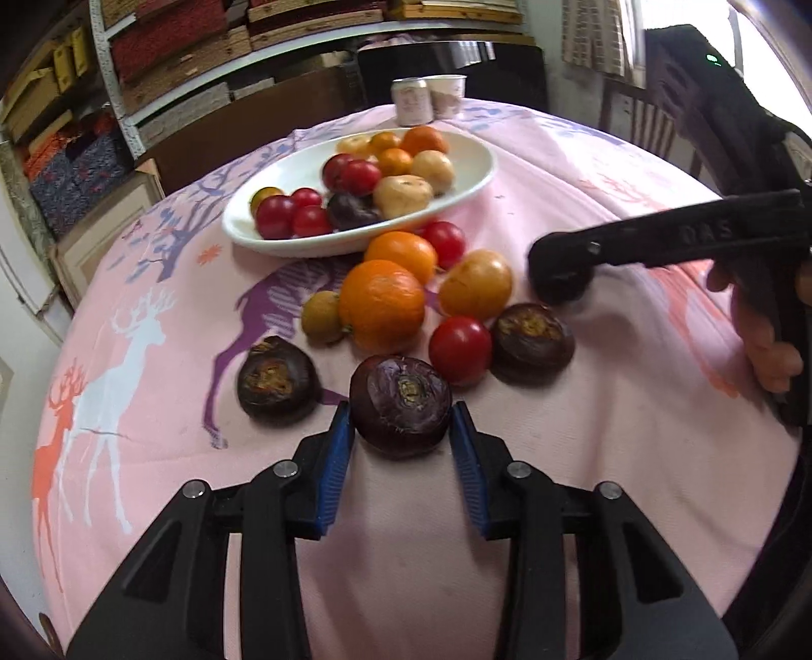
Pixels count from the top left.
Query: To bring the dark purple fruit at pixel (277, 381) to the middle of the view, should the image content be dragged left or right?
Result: Right.
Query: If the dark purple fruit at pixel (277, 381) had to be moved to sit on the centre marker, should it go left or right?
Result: Right.
